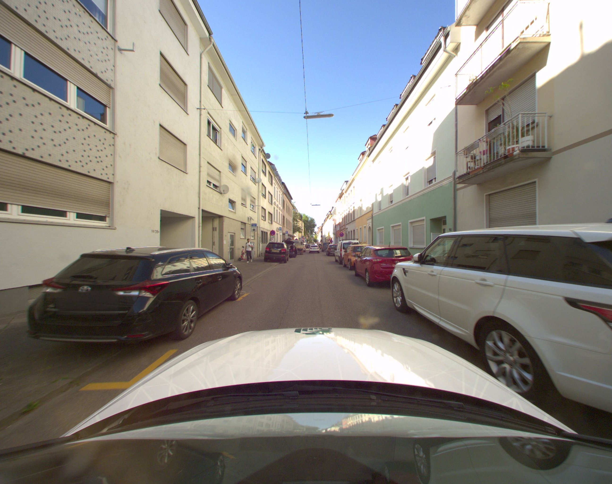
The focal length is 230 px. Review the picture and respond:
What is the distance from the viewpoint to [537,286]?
6.66 feet

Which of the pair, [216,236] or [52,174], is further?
[216,236]

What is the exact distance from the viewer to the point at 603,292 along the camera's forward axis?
1.64 meters

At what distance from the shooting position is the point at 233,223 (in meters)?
17.3

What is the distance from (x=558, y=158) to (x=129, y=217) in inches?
480

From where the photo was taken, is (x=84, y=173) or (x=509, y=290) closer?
(x=509, y=290)

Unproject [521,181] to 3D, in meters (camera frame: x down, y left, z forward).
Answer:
(-1.69, -6.09, 6.62)

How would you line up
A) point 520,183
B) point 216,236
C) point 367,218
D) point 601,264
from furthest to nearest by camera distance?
point 367,218 → point 216,236 → point 520,183 → point 601,264

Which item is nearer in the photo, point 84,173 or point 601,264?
point 601,264

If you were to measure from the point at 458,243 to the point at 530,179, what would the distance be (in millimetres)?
5398

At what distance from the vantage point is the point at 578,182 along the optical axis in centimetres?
520

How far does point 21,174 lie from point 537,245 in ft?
28.3

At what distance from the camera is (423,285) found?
393 centimetres

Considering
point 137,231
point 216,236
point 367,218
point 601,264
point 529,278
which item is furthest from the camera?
point 367,218

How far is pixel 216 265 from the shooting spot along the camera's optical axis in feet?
17.0

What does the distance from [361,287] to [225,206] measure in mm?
11549

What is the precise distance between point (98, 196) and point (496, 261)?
29.8 ft

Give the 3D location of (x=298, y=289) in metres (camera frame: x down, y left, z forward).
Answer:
(1.62, 0.38, 7.71)

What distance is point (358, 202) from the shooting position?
3045cm

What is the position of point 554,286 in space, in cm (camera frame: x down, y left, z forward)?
(37, -203, 191)

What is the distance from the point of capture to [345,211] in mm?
42374

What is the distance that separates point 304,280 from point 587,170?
27.5 ft

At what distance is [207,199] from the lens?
42.9 feet
